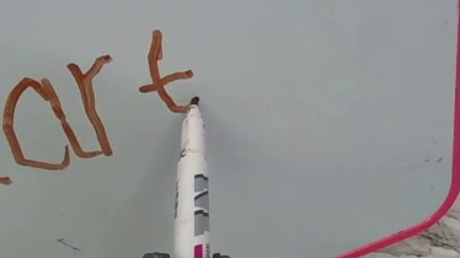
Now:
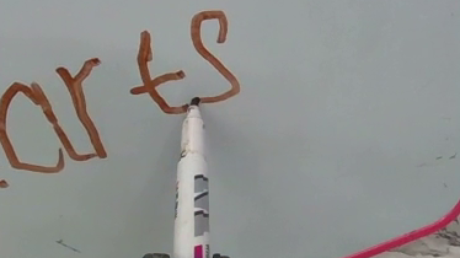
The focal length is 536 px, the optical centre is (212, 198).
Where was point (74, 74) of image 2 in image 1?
[85, 70]
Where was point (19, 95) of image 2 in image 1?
[28, 90]
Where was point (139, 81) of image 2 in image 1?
[148, 79]
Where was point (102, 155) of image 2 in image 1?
[108, 152]
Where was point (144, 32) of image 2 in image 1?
[156, 31]
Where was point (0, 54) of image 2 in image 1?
[15, 48]
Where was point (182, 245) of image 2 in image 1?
on the gripper
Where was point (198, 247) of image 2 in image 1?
on the gripper
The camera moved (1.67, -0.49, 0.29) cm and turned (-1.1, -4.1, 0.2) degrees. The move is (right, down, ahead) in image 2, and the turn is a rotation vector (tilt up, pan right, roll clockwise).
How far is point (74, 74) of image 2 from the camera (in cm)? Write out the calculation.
Match in image 1: (85, 70)
Lens distortion: small
Corrected for the turn = (85, 70) rotated by (1.1, 4.1, -0.2) degrees = (124, 61)
Shift in x = 124 - 74 = 50 px
Pixels from centre = 124 - 212 = -88 px
Depth = (focal length × move right - pixels from centre × move ahead) / shift = (536 × 1.67 - (-88) × 0.29) / 50 = (895.12 - (-25.52)) / 50 = 920.64 / 50 = 18.4 cm
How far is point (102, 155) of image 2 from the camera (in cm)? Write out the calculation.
Match in image 1: (108, 152)
Lens distortion: small
Corrected for the turn = (108, 152) rotated by (1.1, 4.1, -0.2) degrees = (147, 142)
Shift in x = 147 - 102 = 45 px
Pixels from centre = 147 - 212 = -65 px
Depth = (focal length × move right - pixels from centre × move ahead) / shift = (536 × 1.67 - (-65) × 0.29) / 45 = (895.12 - (-18.85)) / 45 = 913.97 / 45 = 20.3 cm
